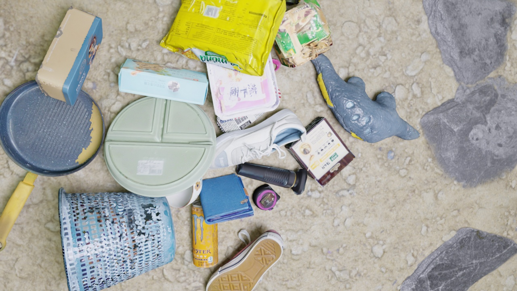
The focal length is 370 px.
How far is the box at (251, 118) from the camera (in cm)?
84.4
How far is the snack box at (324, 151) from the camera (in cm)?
88.6
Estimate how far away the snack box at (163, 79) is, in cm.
77.1
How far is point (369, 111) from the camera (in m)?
0.84
